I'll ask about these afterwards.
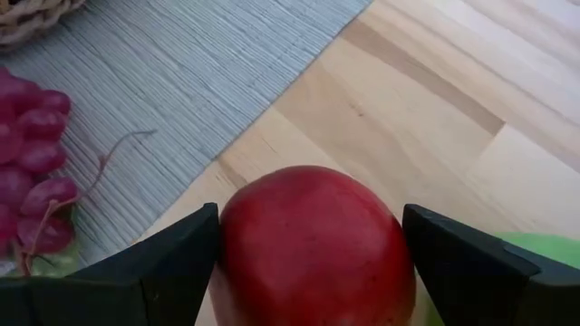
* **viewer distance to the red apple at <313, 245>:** 8.7 centimeters
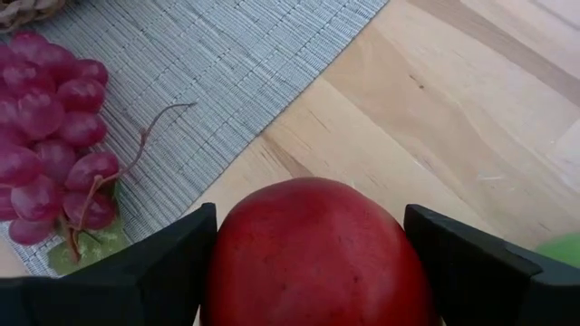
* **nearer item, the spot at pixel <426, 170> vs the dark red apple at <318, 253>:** the dark red apple at <318, 253>
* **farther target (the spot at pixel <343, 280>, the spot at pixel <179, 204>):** the spot at pixel <179, 204>
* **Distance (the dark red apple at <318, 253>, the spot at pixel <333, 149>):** 9.2 centimeters
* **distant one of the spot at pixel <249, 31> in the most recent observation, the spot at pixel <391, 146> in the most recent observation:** the spot at pixel <249, 31> in the most recent observation
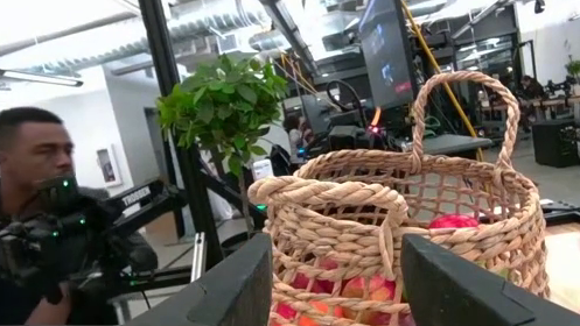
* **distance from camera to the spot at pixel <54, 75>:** 485.5 centimeters
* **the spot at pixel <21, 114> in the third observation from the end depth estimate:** 15.4 centimeters
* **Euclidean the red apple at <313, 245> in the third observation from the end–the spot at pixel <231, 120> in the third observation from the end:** 11.9 centimeters
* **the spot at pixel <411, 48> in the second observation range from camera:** 17.0 centimeters
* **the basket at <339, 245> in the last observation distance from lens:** 22.6 centimeters
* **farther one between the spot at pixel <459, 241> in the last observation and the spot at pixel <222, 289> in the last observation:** the spot at pixel <459, 241> in the last observation
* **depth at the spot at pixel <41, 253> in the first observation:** 14.5 centimeters
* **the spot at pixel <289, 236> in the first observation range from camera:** 8.8 centimeters
